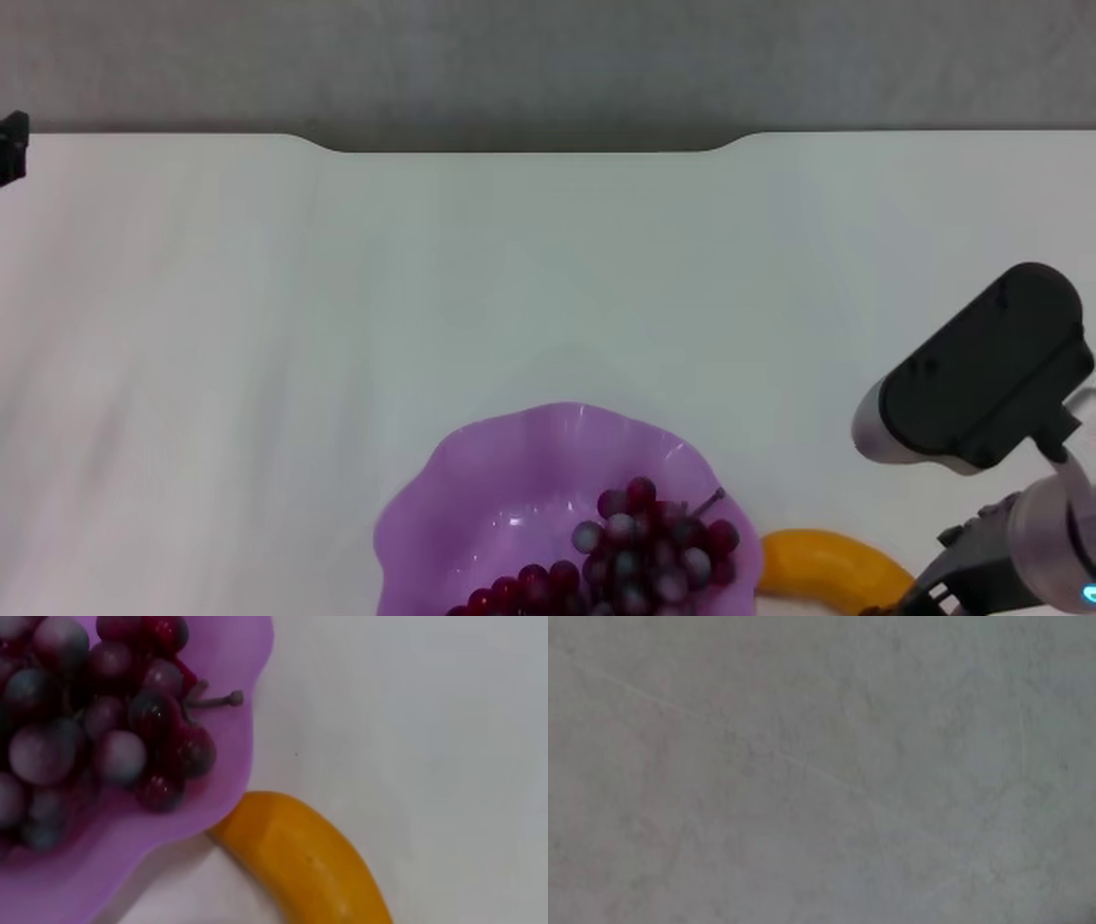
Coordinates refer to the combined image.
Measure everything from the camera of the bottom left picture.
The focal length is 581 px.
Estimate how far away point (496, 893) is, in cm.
26.1
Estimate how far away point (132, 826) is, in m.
0.206
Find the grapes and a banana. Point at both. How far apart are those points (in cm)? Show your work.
Grapes: at (57, 731), depth ≈ 18.7 cm
Banana: at (317, 885), depth ≈ 21.7 cm
Difference in the image plane ≈ 10.4 cm
Depth difference = 21.7 - 18.7 = 3.0 cm
Straight-line distance = √(difference in the image plane² + depth difference²) = √(10.4² + 3.0²) = 10.8 cm
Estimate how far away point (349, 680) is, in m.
0.285
